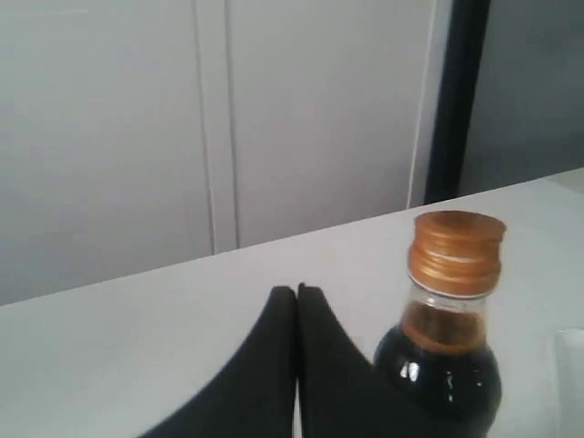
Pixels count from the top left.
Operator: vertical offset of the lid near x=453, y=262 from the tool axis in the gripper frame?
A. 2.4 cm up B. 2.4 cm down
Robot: B
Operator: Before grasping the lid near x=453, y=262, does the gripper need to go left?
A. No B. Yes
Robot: A
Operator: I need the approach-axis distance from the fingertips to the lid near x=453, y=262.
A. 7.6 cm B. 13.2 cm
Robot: A
